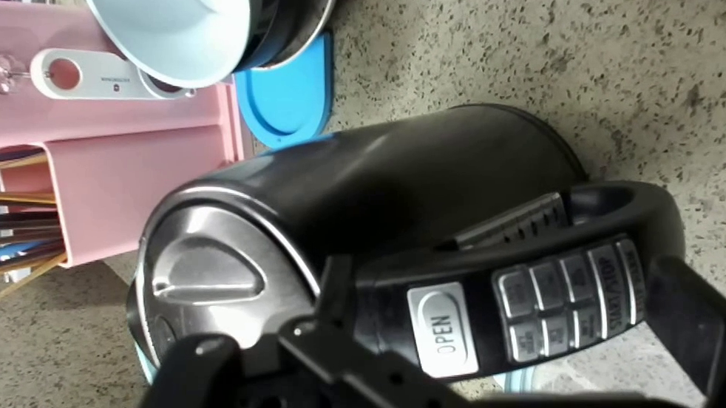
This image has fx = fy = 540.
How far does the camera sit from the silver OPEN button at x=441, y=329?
approximately 16.4 centimeters
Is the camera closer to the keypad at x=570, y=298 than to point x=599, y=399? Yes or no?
no
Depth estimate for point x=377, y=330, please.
approximately 16.7 centimeters
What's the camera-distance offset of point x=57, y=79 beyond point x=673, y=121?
approximately 9.4 centimeters
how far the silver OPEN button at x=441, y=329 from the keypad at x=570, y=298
approximately 4.3 centimeters
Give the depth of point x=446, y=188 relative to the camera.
approximately 23.5 centimeters
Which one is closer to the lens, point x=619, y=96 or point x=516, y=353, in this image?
point x=516, y=353
